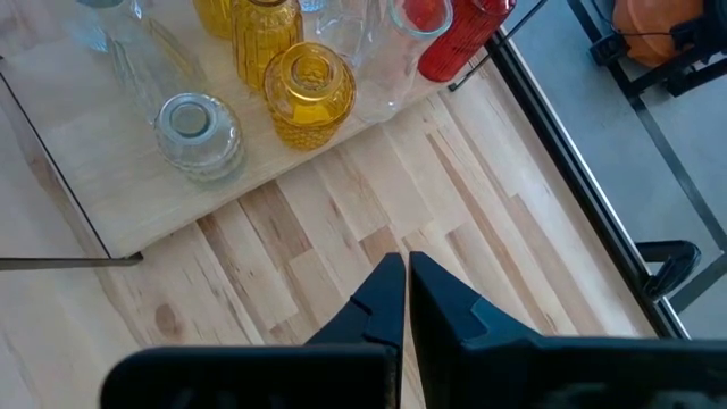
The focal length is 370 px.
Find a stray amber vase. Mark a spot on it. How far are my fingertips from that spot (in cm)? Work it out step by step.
Where the fingertips would meet: pixel (406, 267), depth ≈ 10.9 cm
Stray amber vase: pixel (309, 77), depth ≈ 27.0 cm
Forward = object depth − fingertip depth = 27.0 − 10.9 = 16.1 cm
Right of the fingertips ≈ -5.5 cm
Down from the fingertips ≈ -11.2 cm
Straight-line distance = √(forward² + right² + down²) = √(16.1² + (-5.5)² + (-11.2)²) = 20.4 cm
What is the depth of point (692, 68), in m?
1.598
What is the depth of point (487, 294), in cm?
42.7
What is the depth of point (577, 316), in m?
0.449
